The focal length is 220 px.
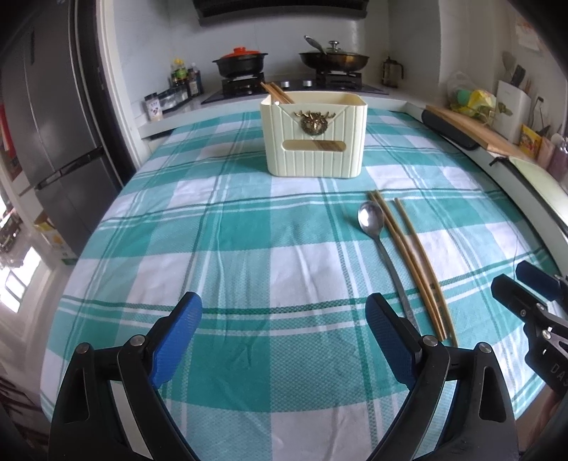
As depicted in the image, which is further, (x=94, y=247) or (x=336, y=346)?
(x=94, y=247)

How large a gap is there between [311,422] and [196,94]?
1307 millimetres

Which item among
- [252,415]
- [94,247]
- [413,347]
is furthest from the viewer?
[94,247]

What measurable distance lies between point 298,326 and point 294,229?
12.4 cm

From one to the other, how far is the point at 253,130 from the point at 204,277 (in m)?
0.46

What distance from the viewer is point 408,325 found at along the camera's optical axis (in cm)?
7.7

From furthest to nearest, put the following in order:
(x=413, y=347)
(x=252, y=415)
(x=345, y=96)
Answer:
(x=345, y=96)
(x=252, y=415)
(x=413, y=347)

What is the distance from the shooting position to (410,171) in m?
0.35

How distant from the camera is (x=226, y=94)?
0.78 m

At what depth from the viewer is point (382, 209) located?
283 mm

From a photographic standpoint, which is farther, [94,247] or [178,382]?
[94,247]

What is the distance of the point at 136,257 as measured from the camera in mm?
257

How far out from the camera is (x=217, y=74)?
3.165 ft

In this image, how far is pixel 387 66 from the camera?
2.780 ft

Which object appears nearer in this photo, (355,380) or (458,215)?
(355,380)

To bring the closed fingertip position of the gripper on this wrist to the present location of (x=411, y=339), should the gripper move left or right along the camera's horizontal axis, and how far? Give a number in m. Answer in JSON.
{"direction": "right", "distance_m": 0.051}

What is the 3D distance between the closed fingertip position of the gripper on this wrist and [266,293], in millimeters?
86

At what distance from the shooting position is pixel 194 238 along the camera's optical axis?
0.27m

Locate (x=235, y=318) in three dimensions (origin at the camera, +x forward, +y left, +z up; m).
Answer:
(0.194, 0.044, -0.079)

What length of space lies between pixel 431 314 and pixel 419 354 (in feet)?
0.49

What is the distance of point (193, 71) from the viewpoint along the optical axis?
86.5cm

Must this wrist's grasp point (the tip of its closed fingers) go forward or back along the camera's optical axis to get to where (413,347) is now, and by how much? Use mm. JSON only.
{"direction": "back", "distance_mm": 66}

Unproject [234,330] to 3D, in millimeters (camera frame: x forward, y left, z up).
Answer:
(185, 44, -88)

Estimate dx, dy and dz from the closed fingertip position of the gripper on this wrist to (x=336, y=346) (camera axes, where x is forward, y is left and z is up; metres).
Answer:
(0.037, -0.047, -0.061)

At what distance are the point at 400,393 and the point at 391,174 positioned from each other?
0.34 meters

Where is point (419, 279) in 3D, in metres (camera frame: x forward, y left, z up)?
(0.199, -0.147, -0.048)

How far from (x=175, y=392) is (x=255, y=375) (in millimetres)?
77
